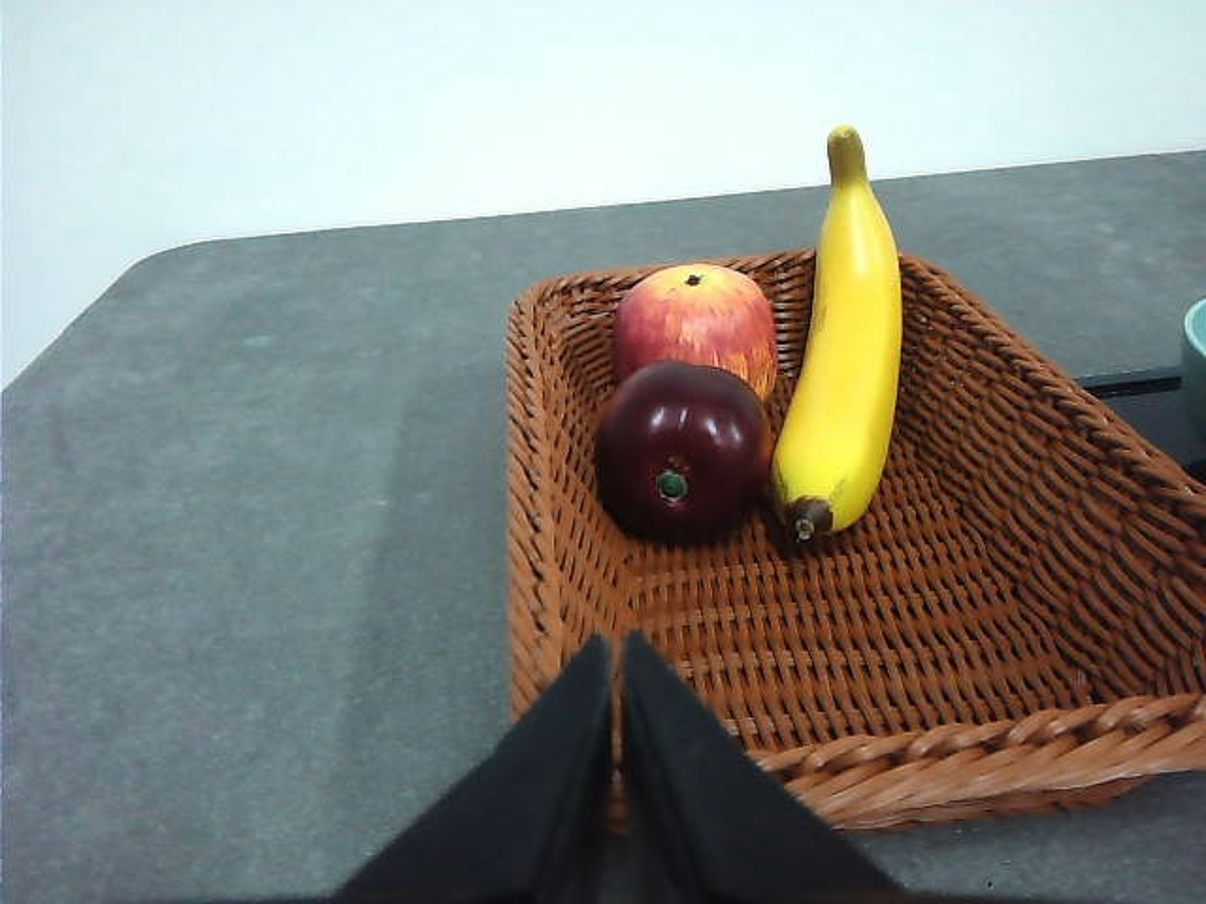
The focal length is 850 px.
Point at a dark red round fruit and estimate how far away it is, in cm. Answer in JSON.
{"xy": [684, 443], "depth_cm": 28.8}
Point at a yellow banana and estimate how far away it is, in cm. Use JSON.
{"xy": [831, 451], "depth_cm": 29.6}
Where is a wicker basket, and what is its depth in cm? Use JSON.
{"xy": [982, 650], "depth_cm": 26.8}
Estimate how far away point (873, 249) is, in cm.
36.9
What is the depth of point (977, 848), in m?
0.222
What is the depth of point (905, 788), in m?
0.173
